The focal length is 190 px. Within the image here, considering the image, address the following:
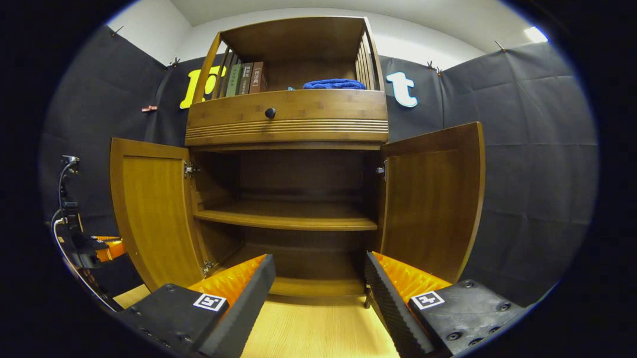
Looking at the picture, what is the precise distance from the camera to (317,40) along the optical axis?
34.4 cm

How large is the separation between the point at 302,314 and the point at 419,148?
1.282 ft

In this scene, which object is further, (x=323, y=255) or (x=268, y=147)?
(x=323, y=255)

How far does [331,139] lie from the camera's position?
0.250 metres

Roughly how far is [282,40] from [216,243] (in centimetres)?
55.5

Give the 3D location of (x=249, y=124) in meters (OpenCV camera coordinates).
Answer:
(-0.098, -0.088, 0.246)

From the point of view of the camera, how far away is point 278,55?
39.9cm

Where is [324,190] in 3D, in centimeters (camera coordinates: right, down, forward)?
(1.5, 3.4, 50.0)

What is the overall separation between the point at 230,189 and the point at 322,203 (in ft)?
0.769

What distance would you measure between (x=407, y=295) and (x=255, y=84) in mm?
469

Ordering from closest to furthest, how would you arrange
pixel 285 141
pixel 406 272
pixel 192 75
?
pixel 406 272 → pixel 285 141 → pixel 192 75

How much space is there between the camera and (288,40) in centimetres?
33.6

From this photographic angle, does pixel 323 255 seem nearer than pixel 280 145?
No

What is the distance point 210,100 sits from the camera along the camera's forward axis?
24.1cm

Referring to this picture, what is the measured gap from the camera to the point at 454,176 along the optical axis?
0.127 m

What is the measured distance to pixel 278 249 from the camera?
0.513 meters

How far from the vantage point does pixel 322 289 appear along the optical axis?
33.3 cm

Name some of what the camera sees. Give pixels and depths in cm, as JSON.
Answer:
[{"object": "wooden shoe cabinet", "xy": [287, 125], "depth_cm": 24.7}]
